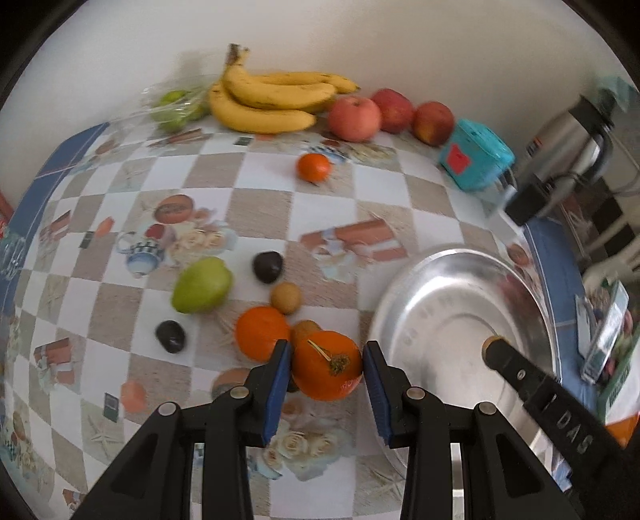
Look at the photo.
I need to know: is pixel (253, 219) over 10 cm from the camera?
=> yes
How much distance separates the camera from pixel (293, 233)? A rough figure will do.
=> roughly 23 cm
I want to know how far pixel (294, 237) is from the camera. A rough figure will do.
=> roughly 23 cm
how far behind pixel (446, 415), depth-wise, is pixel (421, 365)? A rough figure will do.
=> roughly 13 cm
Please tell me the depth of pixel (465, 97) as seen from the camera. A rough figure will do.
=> roughly 31 cm
